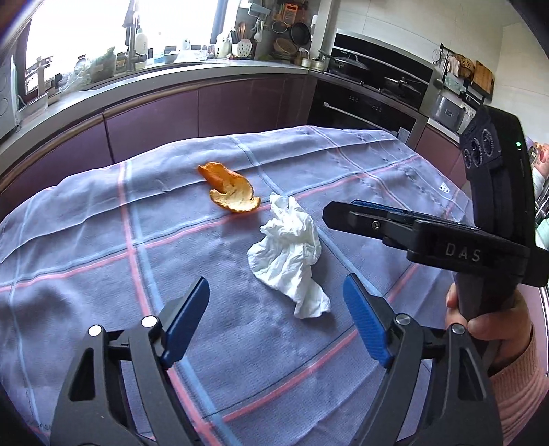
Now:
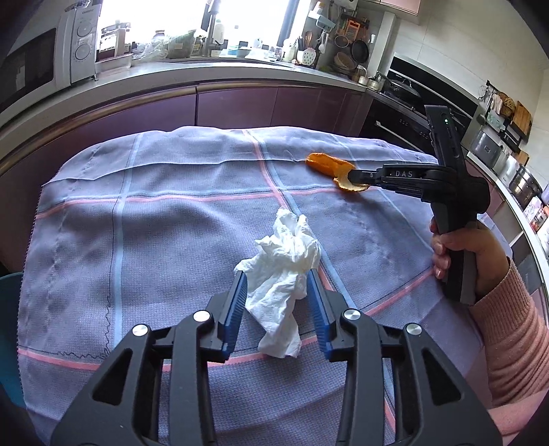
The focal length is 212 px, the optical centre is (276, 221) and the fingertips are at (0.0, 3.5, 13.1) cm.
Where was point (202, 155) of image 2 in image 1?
[70, 215]
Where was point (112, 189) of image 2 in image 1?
[10, 274]
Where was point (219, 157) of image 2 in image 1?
[84, 214]
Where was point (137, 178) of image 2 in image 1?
[24, 258]
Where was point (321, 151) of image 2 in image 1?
[212, 162]
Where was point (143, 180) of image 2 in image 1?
[26, 260]
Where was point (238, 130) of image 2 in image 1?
[118, 164]
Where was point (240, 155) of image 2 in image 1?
[103, 205]
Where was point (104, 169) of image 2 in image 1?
[7, 250]
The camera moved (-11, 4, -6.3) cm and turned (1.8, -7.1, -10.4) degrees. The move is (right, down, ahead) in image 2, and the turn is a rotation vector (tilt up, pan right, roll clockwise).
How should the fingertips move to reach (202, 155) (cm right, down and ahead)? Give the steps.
Same point in image 1: (70, 215)
Lens distortion: too large to triangulate
Estimated depth ≈ 23.5 cm
Right of the camera ≈ -9.0 cm
Down from the camera ≈ -8.0 cm
From the fingertips = (right, down, depth) − fingertips = (-9.0, -8.0, 23.5) − (0.0, 3.5, 13.1) = (-9.0, -11.5, 10.4) cm
If I closed now, would that point be between the fingertips? no
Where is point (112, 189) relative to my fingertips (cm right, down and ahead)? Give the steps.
Same point in image 1: (10, 274)
Lens distortion: too large to triangulate
Estimated depth ≈ 16.5 cm
Right of the camera ≈ -16.7 cm
Down from the camera ≈ -3.2 cm
From the fingertips = (right, down, depth) − fingertips = (-16.7, -3.2, 16.5) − (0.0, 3.5, 13.1) = (-16.7, -6.7, 3.4) cm
If I closed now, would that point be between the fingertips? no
